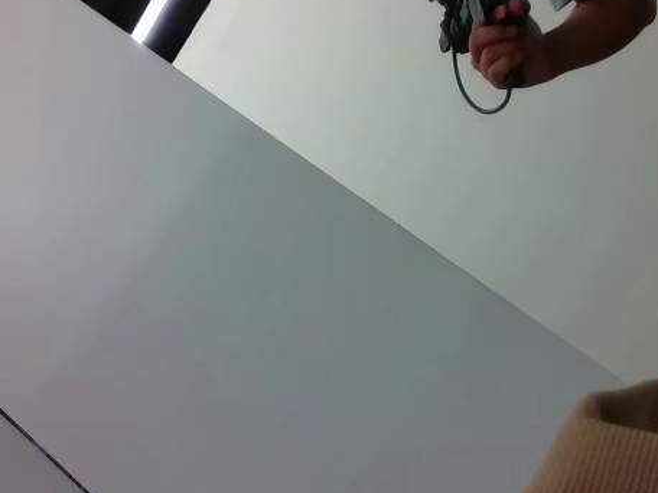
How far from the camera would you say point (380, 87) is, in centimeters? 229.3 cm
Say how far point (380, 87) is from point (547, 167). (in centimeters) 48.2 cm
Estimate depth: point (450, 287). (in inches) 33.2 in
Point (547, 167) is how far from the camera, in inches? 83.2 in
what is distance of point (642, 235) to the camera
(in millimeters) 2016 mm
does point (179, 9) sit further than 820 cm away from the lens no
